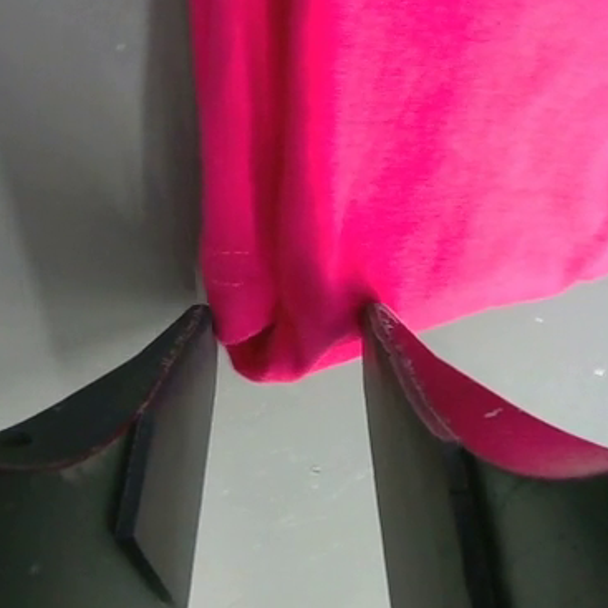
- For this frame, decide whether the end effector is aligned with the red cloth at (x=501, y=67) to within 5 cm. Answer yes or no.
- No.
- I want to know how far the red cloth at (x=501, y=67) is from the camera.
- Estimated at 14.2 cm.
